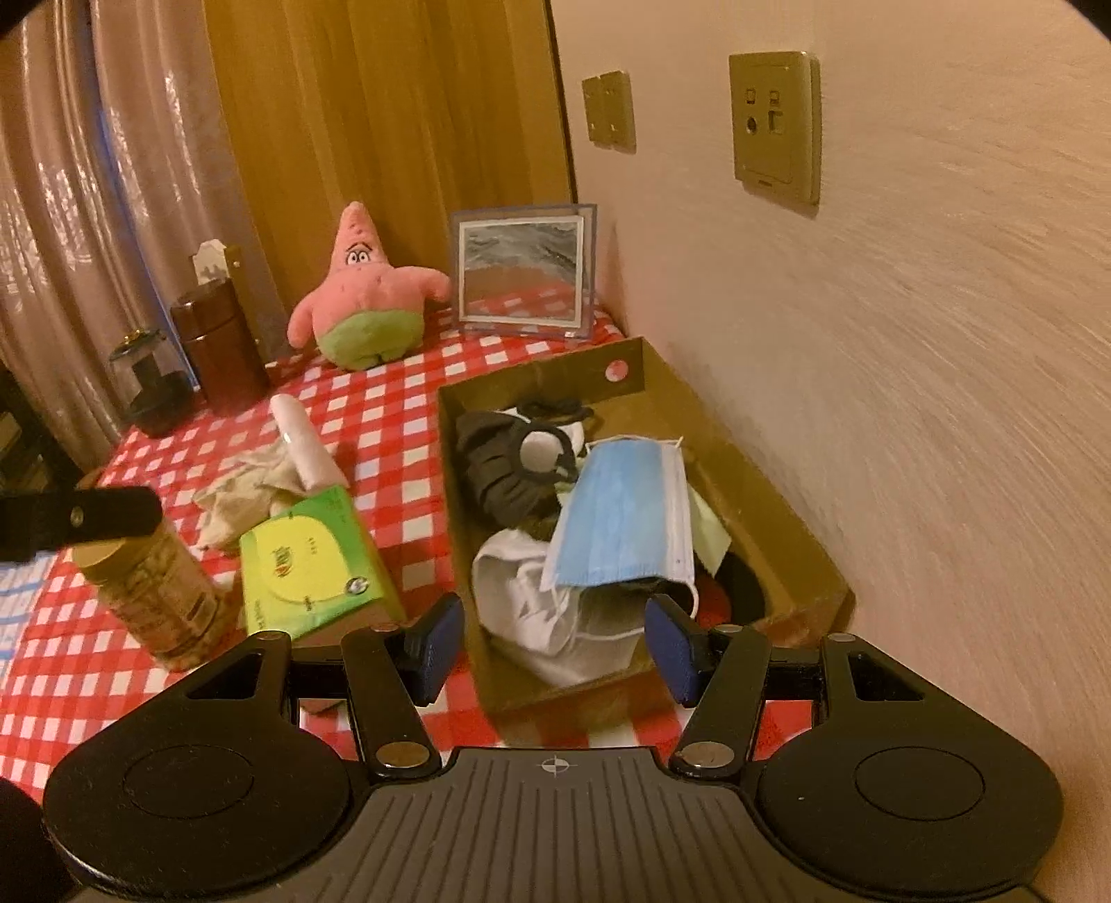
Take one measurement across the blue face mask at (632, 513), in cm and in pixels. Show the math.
Real span ≈ 8.8 cm
Edges: (561, 513), (689, 514)
Span in pixels = √((689 − 561)² + (514 − 513)²) = 128 px
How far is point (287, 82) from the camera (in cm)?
50.3
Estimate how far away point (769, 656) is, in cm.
8.5
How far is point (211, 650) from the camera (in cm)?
35.4
